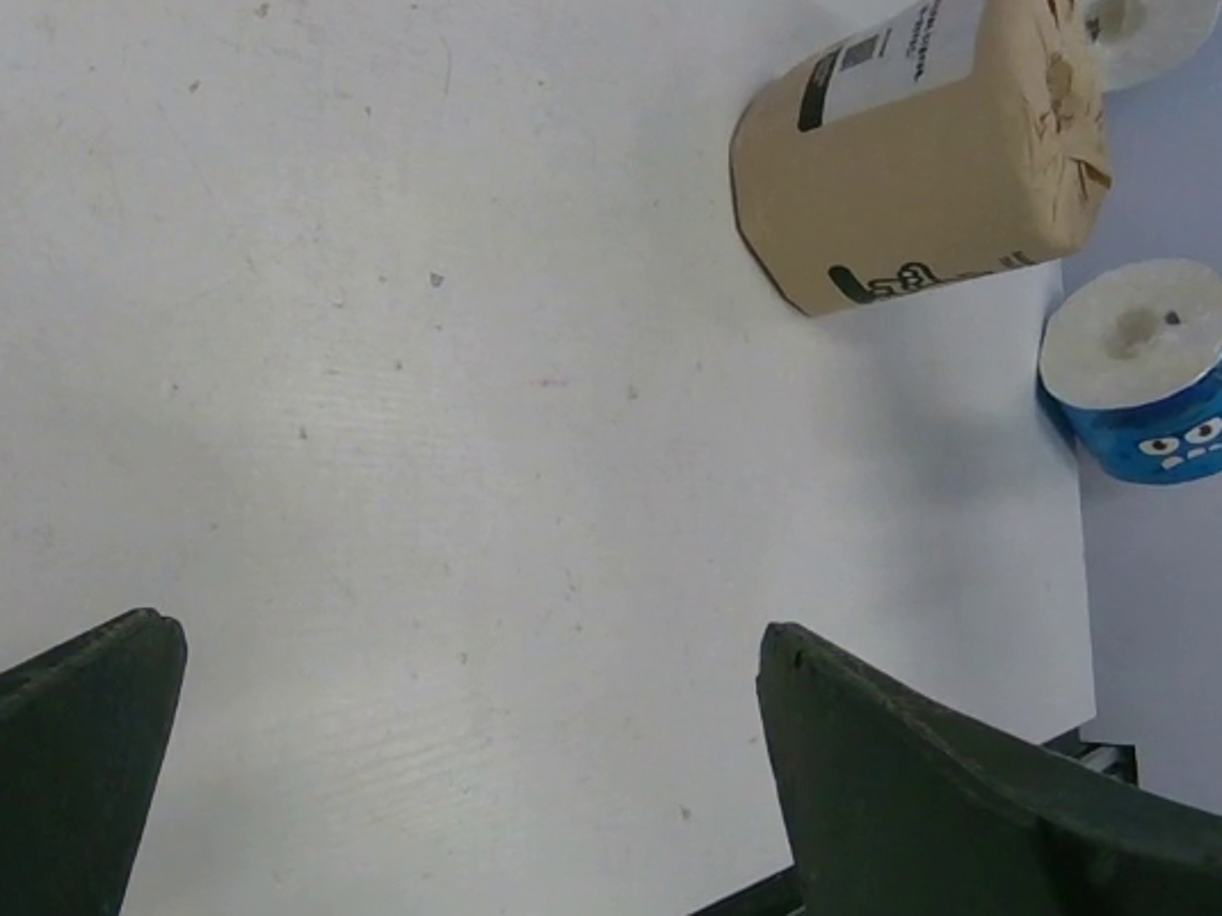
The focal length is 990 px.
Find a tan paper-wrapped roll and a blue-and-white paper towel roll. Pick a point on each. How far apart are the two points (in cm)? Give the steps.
Tan paper-wrapped roll: pixel (919, 147), depth ≈ 35.6 cm
Blue-and-white paper towel roll: pixel (1154, 366), depth ≈ 58.1 cm
Gap in the image plane ≈ 24.0 cm
Depth gap = 58.1 − 35.6 = 22.5 cm
Straight-line distance = √(gap in the image plane² + depth gap²) = √(24.0² + 22.5²) = 32.9 cm
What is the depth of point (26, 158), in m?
0.220
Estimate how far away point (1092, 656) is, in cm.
69.9
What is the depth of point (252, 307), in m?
0.256
